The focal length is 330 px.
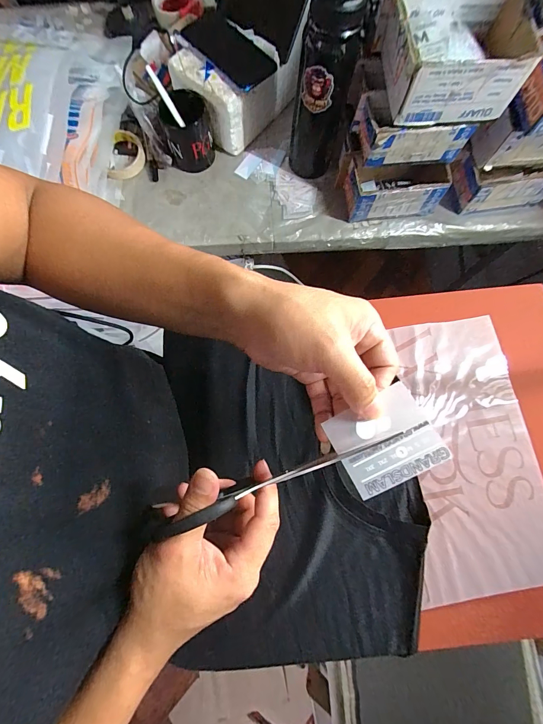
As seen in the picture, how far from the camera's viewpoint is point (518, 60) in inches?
15.35

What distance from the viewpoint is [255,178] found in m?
0.642

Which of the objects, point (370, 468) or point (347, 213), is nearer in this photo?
point (370, 468)

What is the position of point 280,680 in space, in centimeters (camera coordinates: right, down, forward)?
(3.1, 108.6, 113.0)

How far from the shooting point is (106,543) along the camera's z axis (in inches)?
8.75

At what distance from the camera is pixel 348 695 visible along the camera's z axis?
42.3cm

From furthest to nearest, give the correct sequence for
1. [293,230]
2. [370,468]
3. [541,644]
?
[541,644] > [293,230] > [370,468]

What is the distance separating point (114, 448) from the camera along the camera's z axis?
0.241 m

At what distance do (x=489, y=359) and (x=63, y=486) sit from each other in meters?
0.463

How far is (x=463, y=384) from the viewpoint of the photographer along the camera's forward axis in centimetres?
41.3

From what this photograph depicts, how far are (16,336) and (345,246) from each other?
1.844ft

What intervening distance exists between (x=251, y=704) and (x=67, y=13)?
1.999 metres

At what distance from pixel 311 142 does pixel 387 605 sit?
0.719 meters

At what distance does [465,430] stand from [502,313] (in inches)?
6.54

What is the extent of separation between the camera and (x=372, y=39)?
0.466 metres

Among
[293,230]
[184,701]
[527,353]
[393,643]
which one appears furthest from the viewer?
[184,701]

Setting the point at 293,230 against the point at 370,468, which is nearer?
the point at 370,468

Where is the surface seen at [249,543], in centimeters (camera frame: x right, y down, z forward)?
(-1.5, 12.5, 22.7)

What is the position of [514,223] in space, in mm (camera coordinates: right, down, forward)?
(449, -257, 613)

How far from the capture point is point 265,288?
0.208 meters

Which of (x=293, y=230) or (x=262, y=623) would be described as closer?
(x=262, y=623)

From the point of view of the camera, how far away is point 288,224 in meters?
0.614

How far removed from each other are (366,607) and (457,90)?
0.629m
